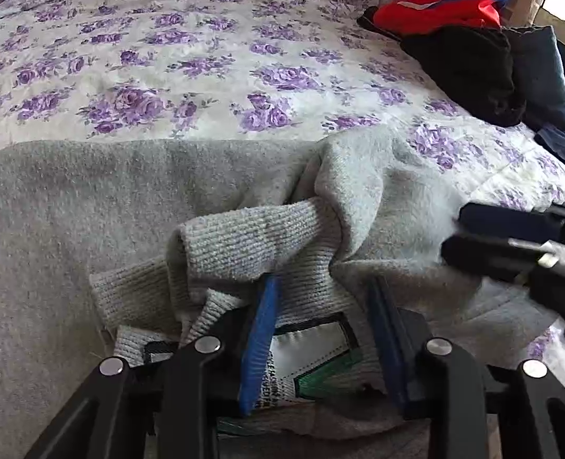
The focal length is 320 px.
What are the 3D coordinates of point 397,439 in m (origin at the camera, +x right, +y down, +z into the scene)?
(0.043, 0.086, 0.104)

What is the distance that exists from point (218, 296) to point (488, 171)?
0.274 m

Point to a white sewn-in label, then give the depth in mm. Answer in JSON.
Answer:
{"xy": [309, 351], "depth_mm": 112}

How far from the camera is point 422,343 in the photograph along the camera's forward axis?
77mm

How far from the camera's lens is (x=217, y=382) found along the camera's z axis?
71mm

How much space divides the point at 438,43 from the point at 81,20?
56.0 cm

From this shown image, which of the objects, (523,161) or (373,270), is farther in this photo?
(523,161)

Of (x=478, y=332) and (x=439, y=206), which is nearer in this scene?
(x=478, y=332)

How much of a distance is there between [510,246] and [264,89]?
0.236 m

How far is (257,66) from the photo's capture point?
302 millimetres

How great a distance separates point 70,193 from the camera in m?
0.140

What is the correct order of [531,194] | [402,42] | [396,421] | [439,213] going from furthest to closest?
[402,42] > [531,194] > [439,213] > [396,421]

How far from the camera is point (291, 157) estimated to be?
0.171 m

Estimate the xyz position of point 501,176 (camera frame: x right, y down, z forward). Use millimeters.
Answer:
(210, -49, 258)

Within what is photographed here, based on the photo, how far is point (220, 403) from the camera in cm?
6.6

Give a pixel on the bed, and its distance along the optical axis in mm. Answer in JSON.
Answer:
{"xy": [194, 47], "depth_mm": 310}

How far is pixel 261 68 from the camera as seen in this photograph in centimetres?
30.0

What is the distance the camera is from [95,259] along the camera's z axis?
0.127 metres

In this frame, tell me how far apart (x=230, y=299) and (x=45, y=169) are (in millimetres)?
124

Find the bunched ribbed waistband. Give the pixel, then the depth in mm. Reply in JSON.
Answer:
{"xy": [246, 241], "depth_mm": 110}
